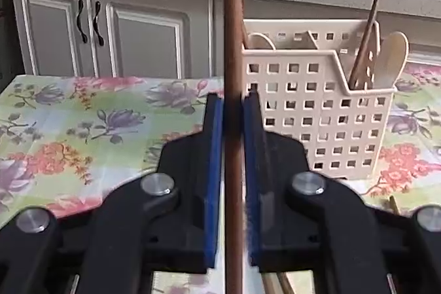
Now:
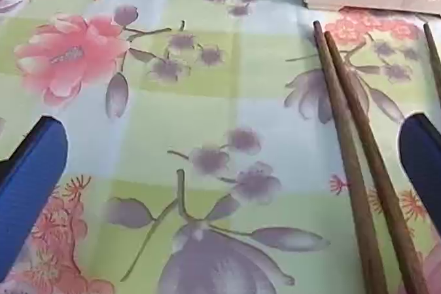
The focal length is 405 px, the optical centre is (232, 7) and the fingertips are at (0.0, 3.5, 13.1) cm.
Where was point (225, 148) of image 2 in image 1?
[186, 285]
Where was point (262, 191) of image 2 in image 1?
out of view
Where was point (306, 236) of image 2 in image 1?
out of view
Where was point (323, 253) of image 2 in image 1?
out of view
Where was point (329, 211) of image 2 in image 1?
out of view
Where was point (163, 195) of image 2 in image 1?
out of view
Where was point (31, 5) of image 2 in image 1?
[37, 186]
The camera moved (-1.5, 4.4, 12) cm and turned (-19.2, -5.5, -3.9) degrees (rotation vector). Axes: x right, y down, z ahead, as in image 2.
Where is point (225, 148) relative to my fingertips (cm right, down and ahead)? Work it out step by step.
In image 1: (186, 285)
Lens distortion: too large to triangulate
Depth ≈ 19.1 cm
Right of the camera ≈ -0.4 cm
Down from the camera ≈ 7.0 cm
Offset = (right, down, depth) - fingertips = (-0.4, 7.0, 19.1) - (0.0, 3.5, 13.1) = (-0.4, 3.5, 6.0) cm
Between the fingers? no
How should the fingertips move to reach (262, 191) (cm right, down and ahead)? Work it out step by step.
In image 1: out of view, so can't triangulate
Depth ≈ 17.2 cm
Right of the camera ≈ 1.3 cm
Down from the camera ≈ 8.5 cm
Offset = (right, down, depth) - fingertips = (1.3, 8.5, 17.2) - (0.0, 3.5, 13.1) = (1.3, 5.0, 4.1) cm
Between the fingers? no
